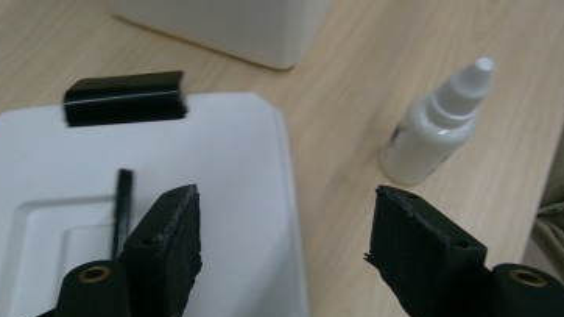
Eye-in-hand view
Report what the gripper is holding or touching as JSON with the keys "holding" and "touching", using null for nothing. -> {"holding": null, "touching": null}
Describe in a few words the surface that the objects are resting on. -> A light wood-grain tabletop
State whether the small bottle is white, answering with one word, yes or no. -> Yes
